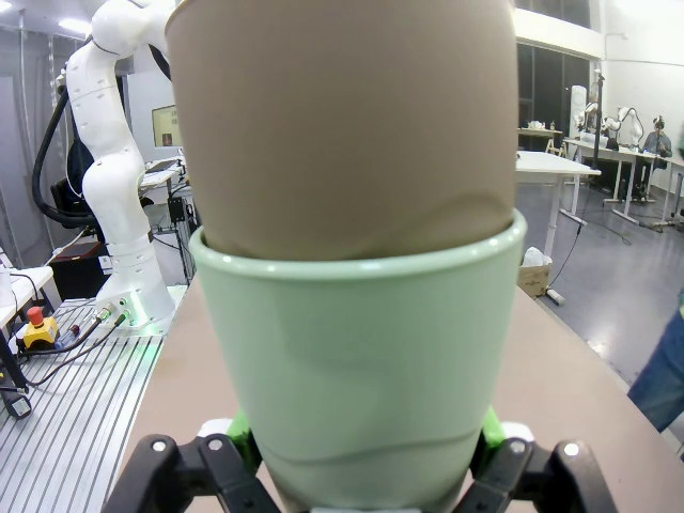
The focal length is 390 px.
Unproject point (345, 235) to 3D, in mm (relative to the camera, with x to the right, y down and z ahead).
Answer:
(1, -5, 63)

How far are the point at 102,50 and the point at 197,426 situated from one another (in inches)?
28.63

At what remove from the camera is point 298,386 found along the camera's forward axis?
74mm

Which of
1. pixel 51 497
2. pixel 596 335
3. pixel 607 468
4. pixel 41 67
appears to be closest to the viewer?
pixel 607 468

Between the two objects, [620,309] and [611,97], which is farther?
[611,97]

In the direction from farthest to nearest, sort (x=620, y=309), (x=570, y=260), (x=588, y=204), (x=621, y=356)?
(x=588, y=204), (x=570, y=260), (x=620, y=309), (x=621, y=356)

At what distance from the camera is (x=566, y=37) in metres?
5.321

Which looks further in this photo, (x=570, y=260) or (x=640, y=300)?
(x=570, y=260)

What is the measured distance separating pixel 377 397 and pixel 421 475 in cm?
3.2

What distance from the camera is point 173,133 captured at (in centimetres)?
294.9

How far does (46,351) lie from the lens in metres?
0.697

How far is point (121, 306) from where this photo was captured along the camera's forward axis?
78.4 centimetres

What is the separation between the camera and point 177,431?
0.381m

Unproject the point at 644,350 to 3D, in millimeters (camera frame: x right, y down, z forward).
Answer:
(1732, 465, 1666)

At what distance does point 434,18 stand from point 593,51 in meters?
8.097

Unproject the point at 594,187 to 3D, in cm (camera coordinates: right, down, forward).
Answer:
(392.7, -125.9, 495.0)

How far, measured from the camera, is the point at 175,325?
0.582m

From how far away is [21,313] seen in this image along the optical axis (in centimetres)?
79.0

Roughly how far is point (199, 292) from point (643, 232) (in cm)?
451.4

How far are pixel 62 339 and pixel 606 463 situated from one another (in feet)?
3.441

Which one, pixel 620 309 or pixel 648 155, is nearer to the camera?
pixel 620 309

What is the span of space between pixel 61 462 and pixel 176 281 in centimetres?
216.0

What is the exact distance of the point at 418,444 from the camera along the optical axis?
80 millimetres
